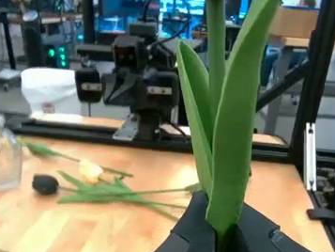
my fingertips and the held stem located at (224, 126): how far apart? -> 4.0 centimeters
